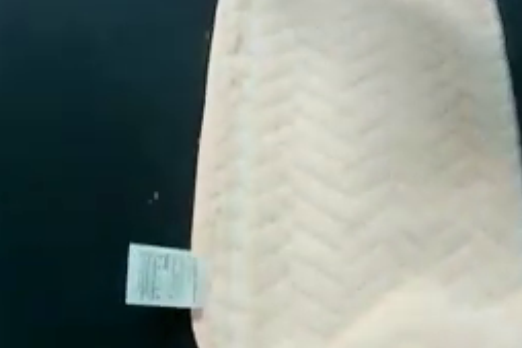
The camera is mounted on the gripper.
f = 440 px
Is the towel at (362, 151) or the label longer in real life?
The towel.

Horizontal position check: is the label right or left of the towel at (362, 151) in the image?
Left.

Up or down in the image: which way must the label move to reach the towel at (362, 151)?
Up.

